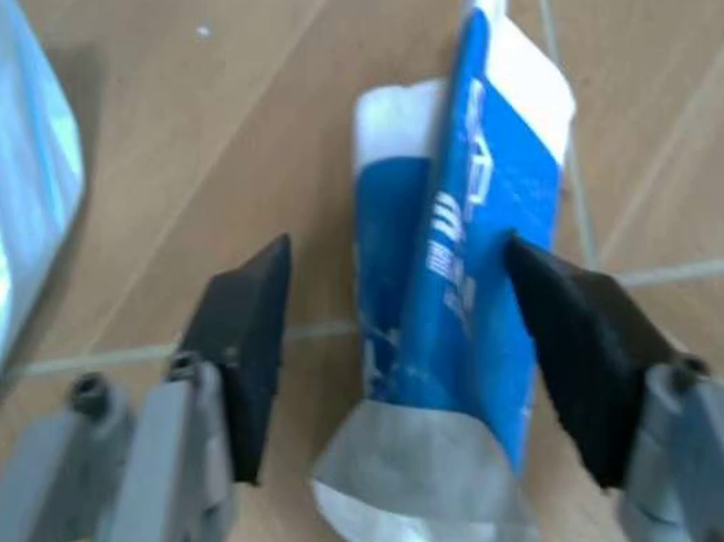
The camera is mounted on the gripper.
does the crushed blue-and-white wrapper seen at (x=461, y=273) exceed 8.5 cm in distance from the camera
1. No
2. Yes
2
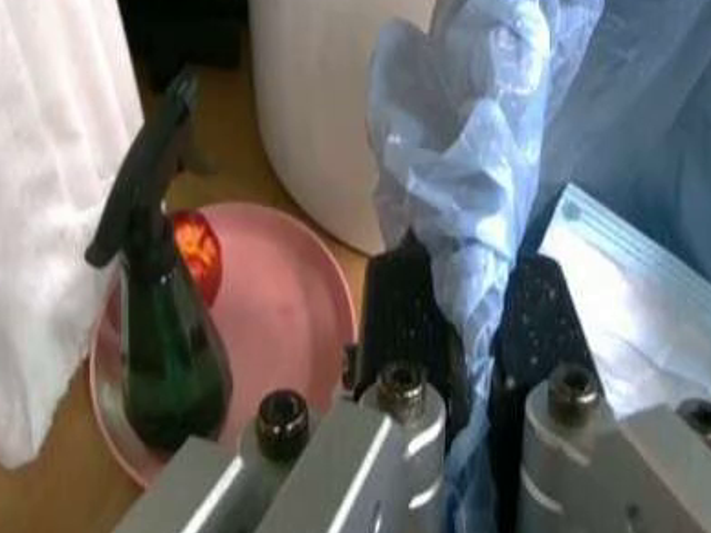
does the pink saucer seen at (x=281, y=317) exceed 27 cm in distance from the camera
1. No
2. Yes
2
